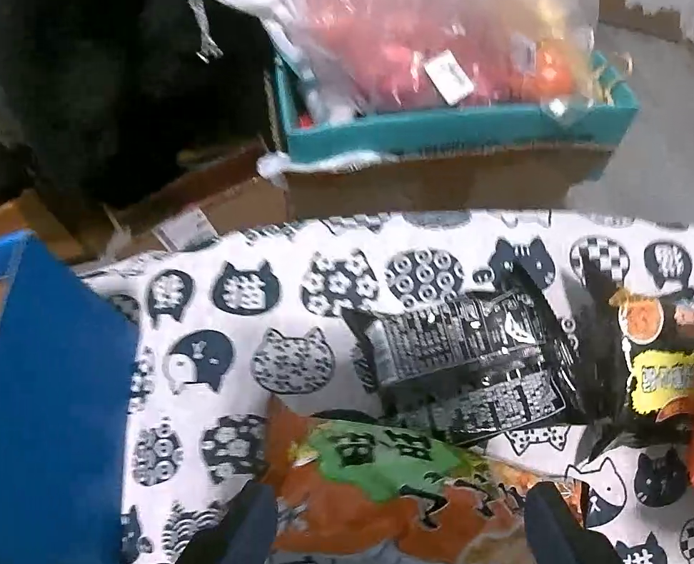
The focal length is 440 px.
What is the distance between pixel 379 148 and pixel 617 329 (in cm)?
25.5

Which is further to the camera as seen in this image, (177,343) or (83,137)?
(83,137)

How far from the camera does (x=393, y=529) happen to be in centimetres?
13.5

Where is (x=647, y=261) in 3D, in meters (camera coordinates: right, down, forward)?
(0.183, -0.022, 0.226)

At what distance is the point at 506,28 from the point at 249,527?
0.40m

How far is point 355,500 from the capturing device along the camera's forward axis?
0.14 metres

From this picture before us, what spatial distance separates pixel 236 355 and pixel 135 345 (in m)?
0.07

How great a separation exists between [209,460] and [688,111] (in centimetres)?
141.1

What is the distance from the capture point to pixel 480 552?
0.13m

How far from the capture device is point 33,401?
143mm

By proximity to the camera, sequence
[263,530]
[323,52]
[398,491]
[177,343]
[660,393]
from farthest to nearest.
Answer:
[323,52], [177,343], [660,393], [398,491], [263,530]

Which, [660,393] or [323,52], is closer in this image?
[660,393]

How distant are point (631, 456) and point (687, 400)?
0.05m

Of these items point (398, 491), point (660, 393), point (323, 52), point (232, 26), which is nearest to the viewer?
point (398, 491)

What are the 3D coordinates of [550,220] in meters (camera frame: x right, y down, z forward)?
(0.120, -0.041, 0.243)

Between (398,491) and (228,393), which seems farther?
(228,393)

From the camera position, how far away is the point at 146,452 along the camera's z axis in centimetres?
20.0

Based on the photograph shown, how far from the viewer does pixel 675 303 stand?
0.17 metres

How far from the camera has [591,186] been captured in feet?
2.51

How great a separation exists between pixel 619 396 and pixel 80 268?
35.89 inches

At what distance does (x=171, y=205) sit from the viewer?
26.50 inches

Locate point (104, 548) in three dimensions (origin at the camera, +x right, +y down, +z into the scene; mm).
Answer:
(-128, 123, 165)

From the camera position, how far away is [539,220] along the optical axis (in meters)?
0.24
